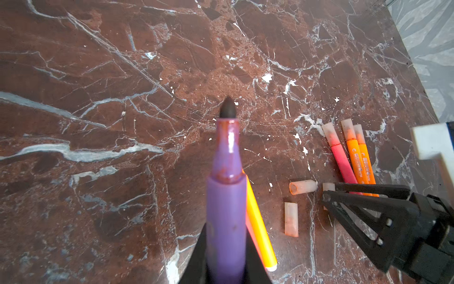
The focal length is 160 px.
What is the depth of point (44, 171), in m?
0.14
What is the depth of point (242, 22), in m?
0.27
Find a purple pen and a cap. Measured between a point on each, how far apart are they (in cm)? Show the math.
Purple pen: pixel (226, 180), depth ≈ 5.2 cm
Cap: pixel (328, 127), depth ≈ 26.3 cm
Offset in the image plane ≈ 17.2 cm
Depth offset = 26.3 - 5.2 = 21.1 cm
Distance = sqrt(offset in the image plane^2 + depth offset^2) = sqrt(17.2^2 + 21.1^2) = 27.2 cm
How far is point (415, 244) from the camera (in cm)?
14.1
